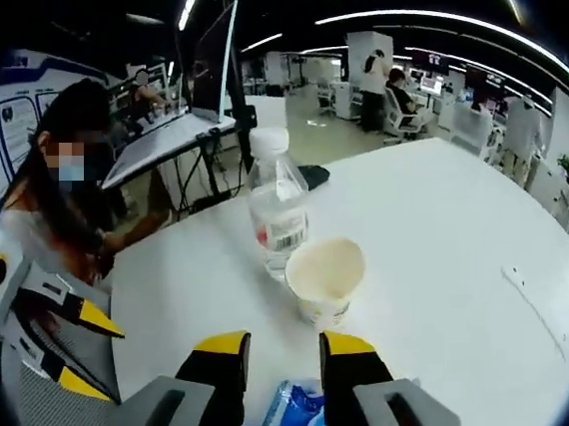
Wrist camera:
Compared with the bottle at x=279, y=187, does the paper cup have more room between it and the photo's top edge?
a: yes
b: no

a: yes

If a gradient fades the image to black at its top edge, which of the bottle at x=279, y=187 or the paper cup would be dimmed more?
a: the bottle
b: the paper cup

a: the bottle

